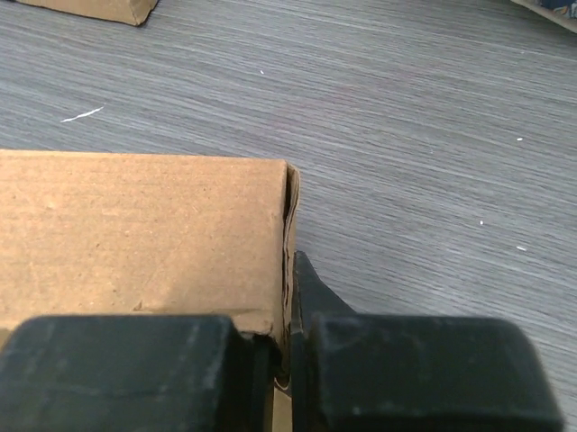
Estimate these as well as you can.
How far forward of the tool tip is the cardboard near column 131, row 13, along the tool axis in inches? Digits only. 6.5
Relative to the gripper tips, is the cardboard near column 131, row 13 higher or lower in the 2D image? higher
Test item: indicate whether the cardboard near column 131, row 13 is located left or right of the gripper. left
